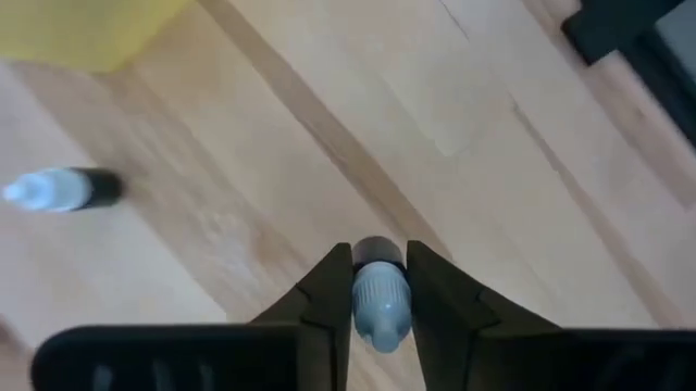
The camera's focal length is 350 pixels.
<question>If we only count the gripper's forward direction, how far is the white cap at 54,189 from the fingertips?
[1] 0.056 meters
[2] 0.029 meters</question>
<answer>2</answer>
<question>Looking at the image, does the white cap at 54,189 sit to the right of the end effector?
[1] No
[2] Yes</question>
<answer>1</answer>
